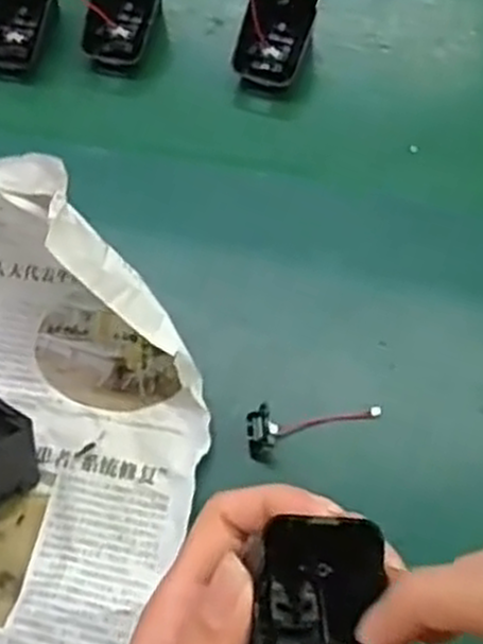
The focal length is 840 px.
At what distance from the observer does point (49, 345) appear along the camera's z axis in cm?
45.4

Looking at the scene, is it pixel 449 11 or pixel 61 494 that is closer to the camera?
pixel 61 494

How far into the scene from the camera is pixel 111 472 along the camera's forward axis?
0.427 m

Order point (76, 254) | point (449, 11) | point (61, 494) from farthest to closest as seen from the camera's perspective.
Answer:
1. point (449, 11)
2. point (61, 494)
3. point (76, 254)

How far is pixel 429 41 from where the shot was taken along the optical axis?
538mm

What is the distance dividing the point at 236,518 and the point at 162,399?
14.1 cm

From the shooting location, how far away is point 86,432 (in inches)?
17.09

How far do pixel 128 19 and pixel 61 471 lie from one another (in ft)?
0.958

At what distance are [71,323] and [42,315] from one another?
0.017 meters

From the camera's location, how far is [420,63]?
0.524 metres

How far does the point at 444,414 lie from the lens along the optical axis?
434 mm

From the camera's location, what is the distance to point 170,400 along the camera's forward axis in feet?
1.423

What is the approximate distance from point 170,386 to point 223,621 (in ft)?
0.592

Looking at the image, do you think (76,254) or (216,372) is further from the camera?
(216,372)

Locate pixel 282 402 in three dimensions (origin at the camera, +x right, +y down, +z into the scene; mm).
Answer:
(21, 41, 439)

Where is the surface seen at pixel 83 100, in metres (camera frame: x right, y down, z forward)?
(-0.103, -0.143, 0.533)

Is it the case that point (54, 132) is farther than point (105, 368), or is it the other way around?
point (54, 132)

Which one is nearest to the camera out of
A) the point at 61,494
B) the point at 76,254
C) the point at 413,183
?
the point at 76,254

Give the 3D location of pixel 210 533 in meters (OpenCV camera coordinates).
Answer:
(-0.011, 0.073, 0.306)

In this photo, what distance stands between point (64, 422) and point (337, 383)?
5.55 inches

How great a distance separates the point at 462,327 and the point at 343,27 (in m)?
0.225

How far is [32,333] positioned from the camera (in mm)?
457

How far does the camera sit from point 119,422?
435mm
